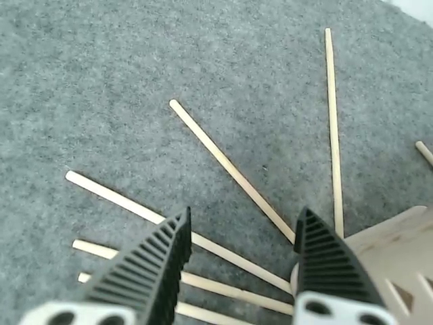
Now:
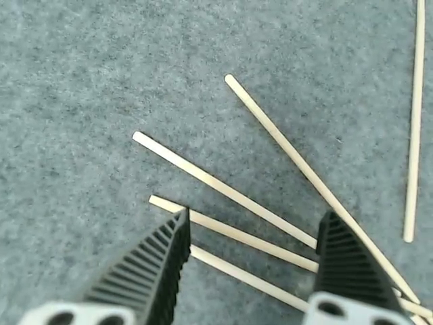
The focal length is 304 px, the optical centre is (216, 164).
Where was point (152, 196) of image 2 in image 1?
[76, 241]
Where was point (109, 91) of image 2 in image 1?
[33, 141]
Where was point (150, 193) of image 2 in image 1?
[75, 238]
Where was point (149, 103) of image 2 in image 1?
[73, 150]
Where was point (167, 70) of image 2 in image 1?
[91, 117]
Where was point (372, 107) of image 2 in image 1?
[291, 135]
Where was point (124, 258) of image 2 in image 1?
on the gripper
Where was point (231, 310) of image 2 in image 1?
out of view
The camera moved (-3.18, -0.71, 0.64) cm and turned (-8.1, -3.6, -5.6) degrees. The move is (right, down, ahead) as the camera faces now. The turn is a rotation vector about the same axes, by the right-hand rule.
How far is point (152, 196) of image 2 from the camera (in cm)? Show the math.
Same point in image 1: (76, 241)
Lens distortion: small
Without the rotation = (76, 241) rotated by (8.1, 3.6, 5.6) degrees = (97, 183)
Disparity in x = 97 - 152 = -55 px
Pixels from centre = 97 - 216 = -119 px
Depth = (focal length · move right - pixels from centre · move ahead) / disparity = (304 · (-3.18) - (-119) · 0.64) / (-55) = (-966.72 - (-76.16)) / (-55) = -890.56 / (-55) = 16.2 cm
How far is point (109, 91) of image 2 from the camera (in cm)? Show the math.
Same point in image 1: (33, 141)
Lens distortion: small
Without the rotation = (33, 141) rotated by (8.1, 3.6, 5.6) degrees = (59, 82)
Disparity in x = 59 - 109 = -50 px
Pixels from centre = 59 - 216 = -157 px
Depth = (focal length · move right - pixels from centre · move ahead) / disparity = (304 · (-3.18) - (-157) · 0.64) / (-50) = (-966.72 - (-100.48)) / (-50) = -866.24 / (-50) = 17.3 cm
